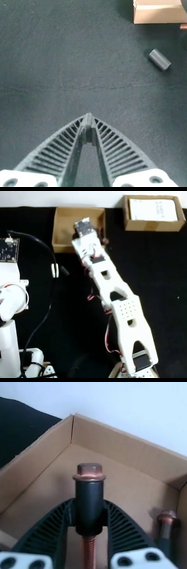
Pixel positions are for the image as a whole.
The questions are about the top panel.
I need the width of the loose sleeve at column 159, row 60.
The loose sleeve at column 159, row 60: about 0.017 m.
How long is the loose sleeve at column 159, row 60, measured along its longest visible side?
Probably 0.034 m.
